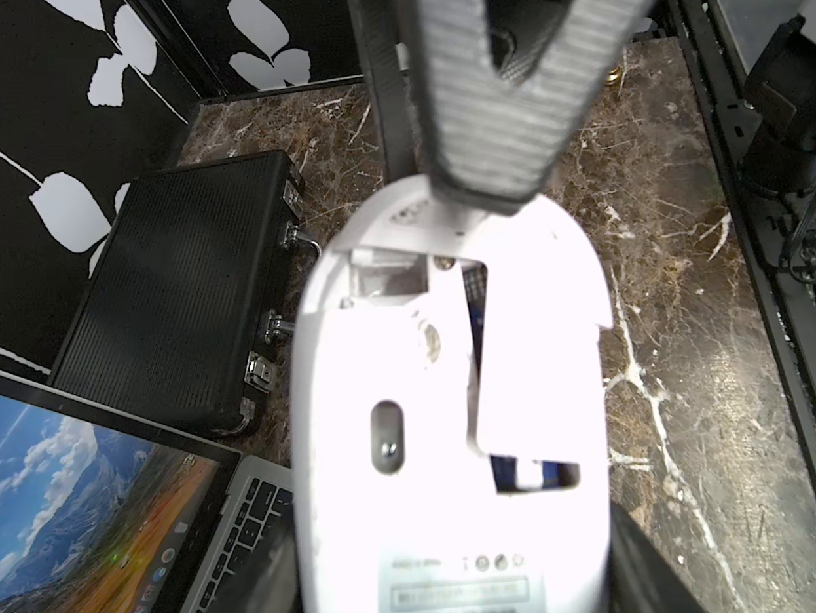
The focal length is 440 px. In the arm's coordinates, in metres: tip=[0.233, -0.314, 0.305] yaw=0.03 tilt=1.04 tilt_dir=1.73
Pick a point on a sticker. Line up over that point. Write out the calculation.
Sticker: at (463, 604)
Where the gripper would land: (455, 521)
Gap right in the picture ≈ 0.005 m
Gap up in the picture ≈ -0.013 m
Picture right, in the arm's axes = (cos(yaw), sin(yaw)) = (cos(0.03), sin(0.03)) = (1.000, 0.030)
Picture up, in the arm's axes = (-sin(yaw), cos(yaw)) = (-0.030, 1.000)
Move = gap right × picture right + gap up × picture up = 0.005 × (1.000, 0.030) + (-0.013) × (-0.030, 1.000) = (0.005, -0.013) m
New position = tip + move = (0.233, -0.314) + (0.005, -0.013) = (0.238, -0.327) m
Distance to move = √(0.005² + (-0.013)²) = 0.014 m
Already lined up (within 0.02 m)? 0.014 < 0.02, so yes
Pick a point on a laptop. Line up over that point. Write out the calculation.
Laptop: at (48, 533)
Where the gripper would land: (455, 521)
Gap right in the picture ≈ -0.319 m
Gap up in the picture ≈ 0.010 m (measured in the arm's xy plane; from this camera angle, the point appears below the landing spot)
Picture right, in the arm's axes = (cos(yaw), sin(yaw)) = (cos(0.03), sin(0.03)) = (1.000, 0.030)
Picture up, in the arm's axes = (-sin(yaw), cos(yaw)) = (-0.030, 1.000)
Move = gap right × picture right + gap up × picture up = -0.319 × (1.000, 0.030) + 0.010 × (-0.030, 1.000) = (-0.319, 0.000) m
New position = tip + move = (0.233, -0.314) + (-0.319, 0.000) = (-0.086, -0.314) m
Distance to move = √((-0.319)² + 0.000²) = 0.319 m
Already lined up (within 0.02 m)? 0.319 ≥ 0.02, so no
